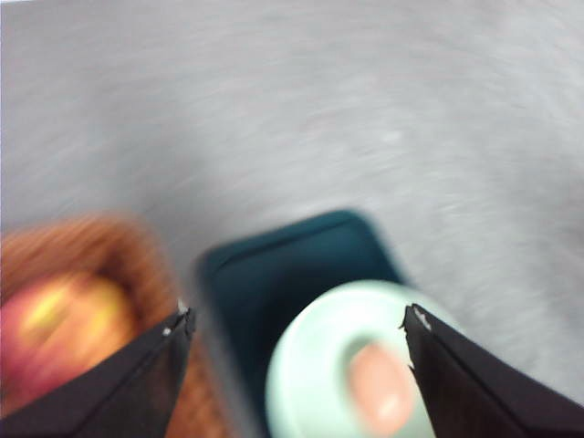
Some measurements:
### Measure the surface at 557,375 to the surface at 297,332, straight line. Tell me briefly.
0.24 metres

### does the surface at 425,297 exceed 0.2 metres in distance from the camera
Yes

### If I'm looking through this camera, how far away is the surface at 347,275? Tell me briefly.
I'd estimate 0.36 metres.

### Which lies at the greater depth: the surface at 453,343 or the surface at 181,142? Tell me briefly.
Probably the surface at 181,142.

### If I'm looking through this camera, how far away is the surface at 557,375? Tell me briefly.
Approximately 0.36 metres.

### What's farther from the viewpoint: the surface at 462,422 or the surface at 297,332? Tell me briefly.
The surface at 297,332 is the more distant one.

